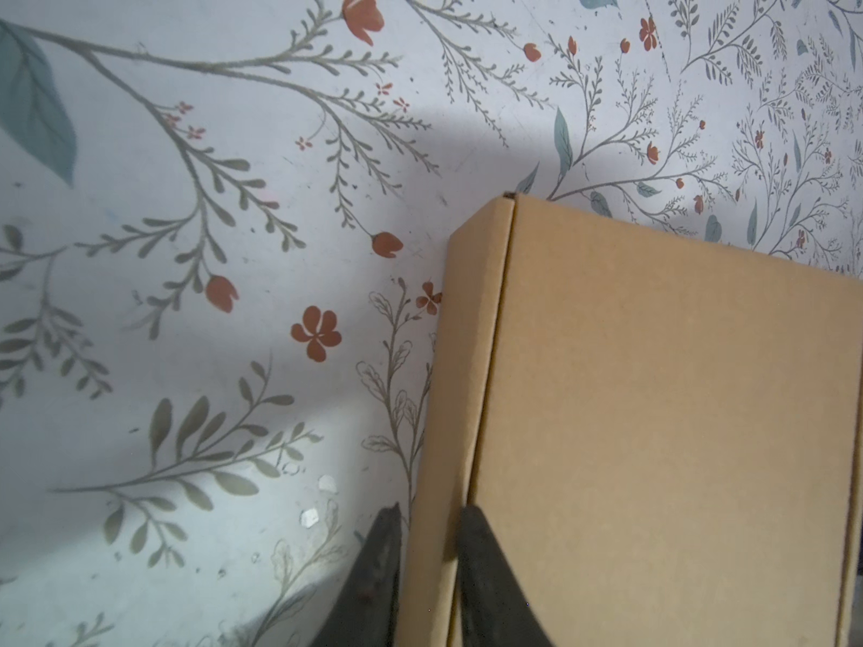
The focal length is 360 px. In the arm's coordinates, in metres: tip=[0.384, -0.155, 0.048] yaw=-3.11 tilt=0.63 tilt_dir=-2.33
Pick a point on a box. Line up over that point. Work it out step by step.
Box: pixel (651, 414)
Going straight down, the gripper lands at: (382, 463)
Offset right in the picture ≈ 0.071 m
Offset up in the picture ≈ 0.021 m
Picture right, in the arm's axes = (cos(yaw), sin(yaw)) = (cos(-3.11), sin(-3.11)) = (-1.000, -0.032)
Picture up, in the arm's axes = (-sin(yaw), cos(yaw)) = (0.032, -1.000)
Move = offset right · picture right + offset up · picture up = 0.071 · (-1.000, -0.032) + 0.021 · (0.032, -1.000) = (-0.070, -0.023) m
Target = tip + move = (0.384, -0.155) + (-0.070, -0.023) = (0.314, -0.178) m
Length of the move = √((-0.070)² + (-0.023)²) = 0.074 m
Lined up already (within 0.02 m)? 0.074 ≥ 0.02, so no
